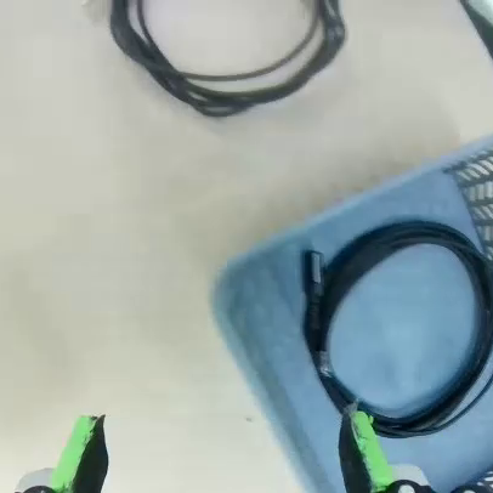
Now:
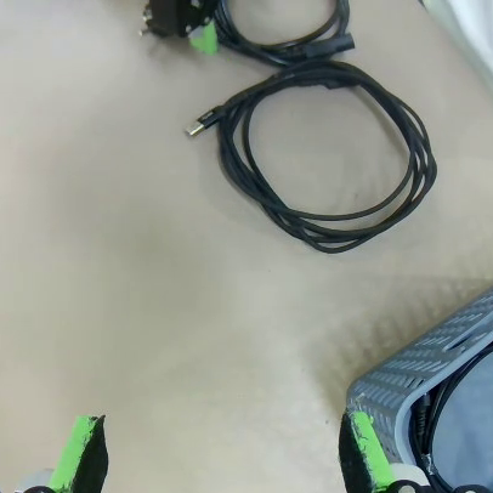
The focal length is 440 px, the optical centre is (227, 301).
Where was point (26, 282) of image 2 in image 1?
out of view
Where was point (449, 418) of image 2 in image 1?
[355, 316]
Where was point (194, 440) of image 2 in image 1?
[70, 311]
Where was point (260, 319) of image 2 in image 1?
[139, 187]
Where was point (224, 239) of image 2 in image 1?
[107, 105]
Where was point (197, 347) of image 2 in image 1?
[74, 215]
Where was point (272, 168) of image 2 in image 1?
[166, 33]
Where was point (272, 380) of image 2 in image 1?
[149, 252]
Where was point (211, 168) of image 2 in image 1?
[103, 35]
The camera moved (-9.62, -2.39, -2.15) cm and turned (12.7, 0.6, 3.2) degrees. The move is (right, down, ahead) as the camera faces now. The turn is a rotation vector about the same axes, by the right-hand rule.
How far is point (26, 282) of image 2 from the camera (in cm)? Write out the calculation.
Match in image 1: out of view, so can't triangulate
Depth by eye ≈ 33.7 cm
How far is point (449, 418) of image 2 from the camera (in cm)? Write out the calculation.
Match in image 1: (355, 316)
Lens distortion: too large to triangulate
Depth by eye ≈ 34.0 cm
